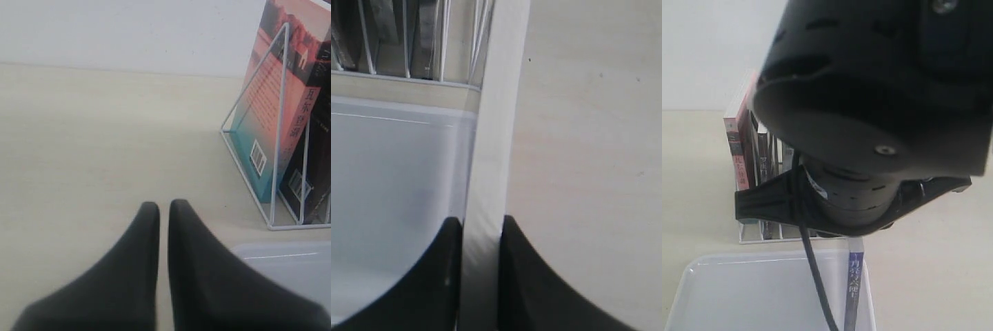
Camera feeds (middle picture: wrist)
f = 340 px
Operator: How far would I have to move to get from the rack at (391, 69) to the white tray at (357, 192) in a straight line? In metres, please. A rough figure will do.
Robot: 0.12 metres or so.
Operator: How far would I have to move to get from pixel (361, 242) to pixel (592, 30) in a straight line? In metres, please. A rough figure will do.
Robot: 0.31 metres or so.
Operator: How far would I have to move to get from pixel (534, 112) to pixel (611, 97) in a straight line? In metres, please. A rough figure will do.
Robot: 0.08 metres or so.
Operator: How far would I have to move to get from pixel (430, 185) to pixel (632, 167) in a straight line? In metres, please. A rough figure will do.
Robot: 0.20 metres or so.
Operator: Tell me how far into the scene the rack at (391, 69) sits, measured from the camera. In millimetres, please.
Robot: Estimated at 324 millimetres.
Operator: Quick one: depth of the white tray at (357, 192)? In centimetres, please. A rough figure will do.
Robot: I'd say 31 centimetres.
